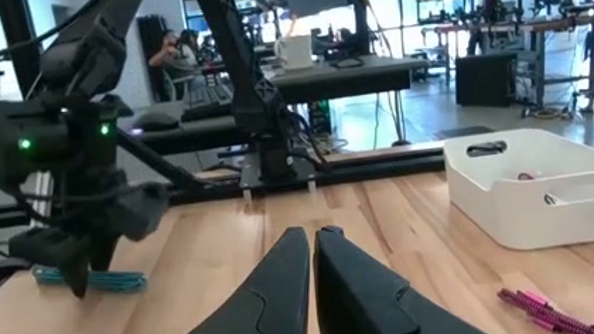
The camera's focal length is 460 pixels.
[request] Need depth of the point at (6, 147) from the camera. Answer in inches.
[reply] 14.9 in.
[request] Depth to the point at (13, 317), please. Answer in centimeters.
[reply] 46.8 cm.
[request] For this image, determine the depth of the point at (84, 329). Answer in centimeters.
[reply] 43.8 cm.
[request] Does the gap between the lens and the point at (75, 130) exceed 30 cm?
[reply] Yes.
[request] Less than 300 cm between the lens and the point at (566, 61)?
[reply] No.
